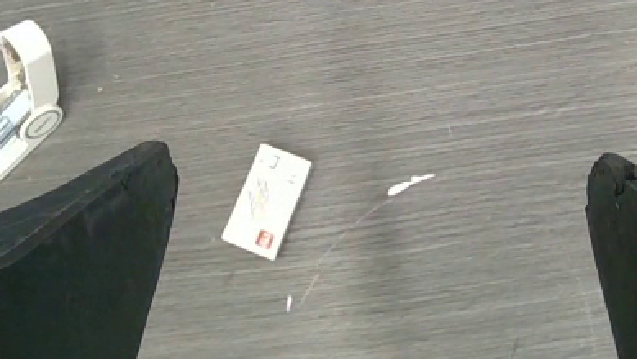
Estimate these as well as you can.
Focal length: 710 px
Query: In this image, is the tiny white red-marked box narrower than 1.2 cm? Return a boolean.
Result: false
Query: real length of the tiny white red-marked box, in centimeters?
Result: 5.4 cm
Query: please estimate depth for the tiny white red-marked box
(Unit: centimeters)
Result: 37.3 cm
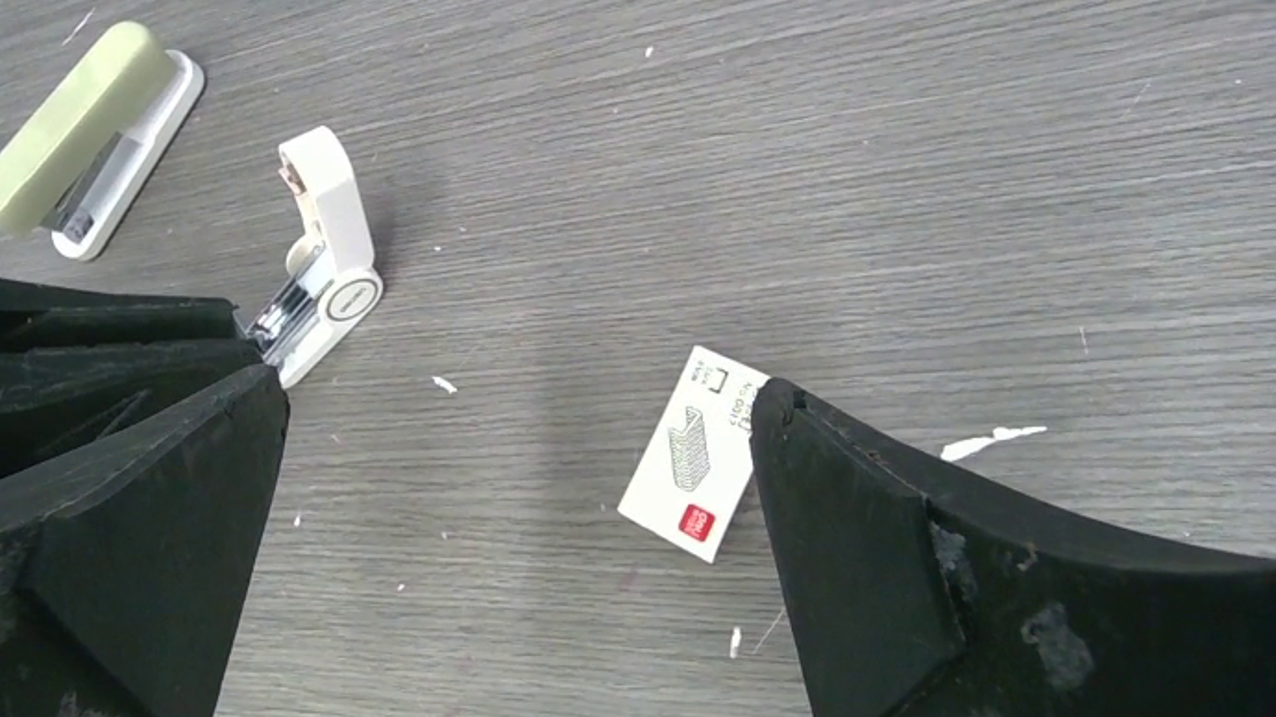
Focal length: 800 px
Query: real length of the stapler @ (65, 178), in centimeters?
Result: 9.8 cm
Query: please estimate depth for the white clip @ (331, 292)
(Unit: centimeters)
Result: 27.9 cm
